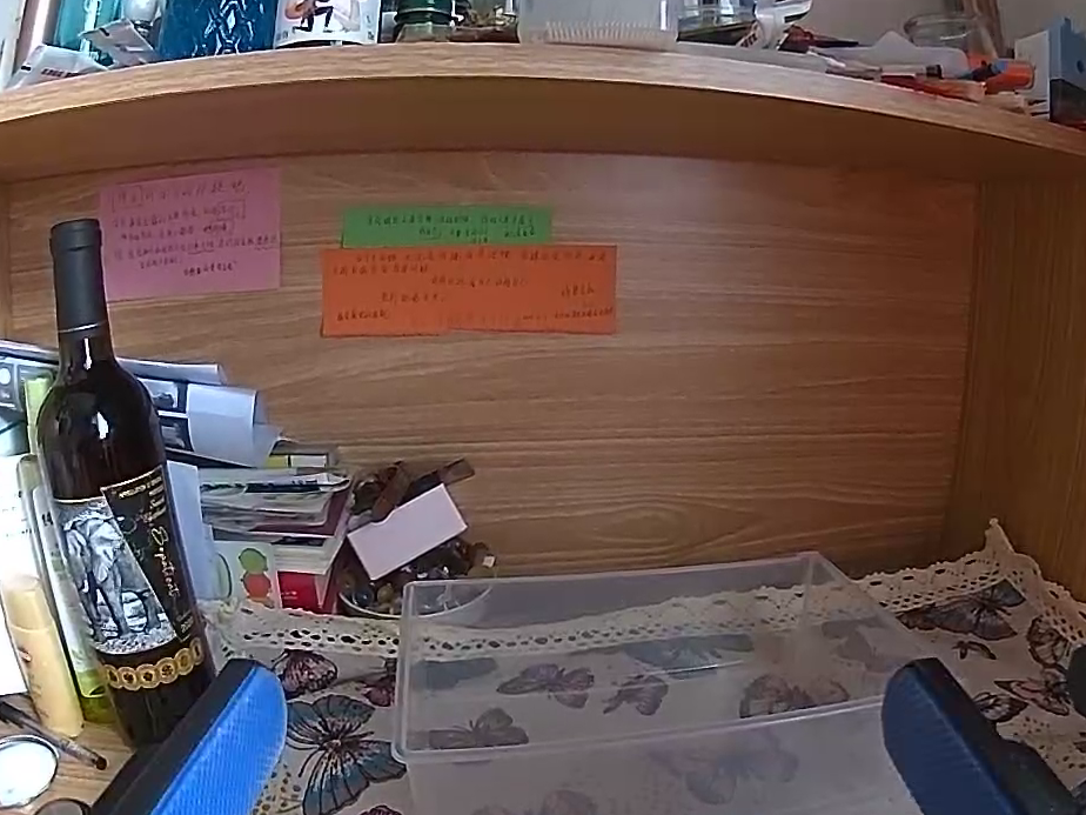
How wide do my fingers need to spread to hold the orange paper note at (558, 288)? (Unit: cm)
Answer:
about 5.9cm
